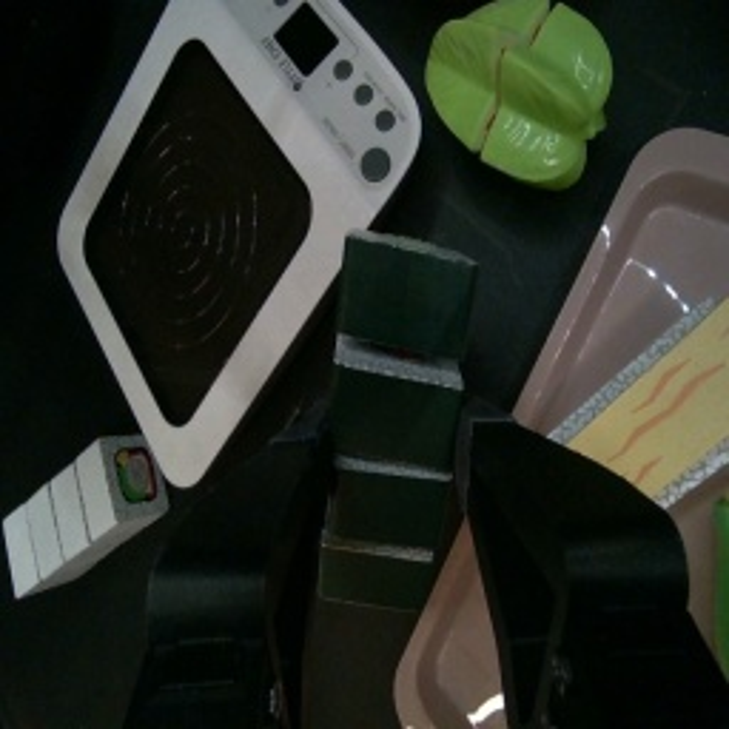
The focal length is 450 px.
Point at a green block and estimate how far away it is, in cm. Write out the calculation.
Pixel: (405, 294)
Endpoints: (342, 284), (471, 305)
Size in the image = sqrt((471 - 342)**2 + (305 - 284)**2) = 131 px
True size ~ 3.6 cm
Depth = focal length * true size / size in the image = 450 * 3.6 / 131 = 12.4 cm
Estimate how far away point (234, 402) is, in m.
0.201
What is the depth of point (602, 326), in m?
0.173
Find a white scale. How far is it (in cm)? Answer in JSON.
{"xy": [257, 140], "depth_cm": 20.3}
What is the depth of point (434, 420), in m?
0.125
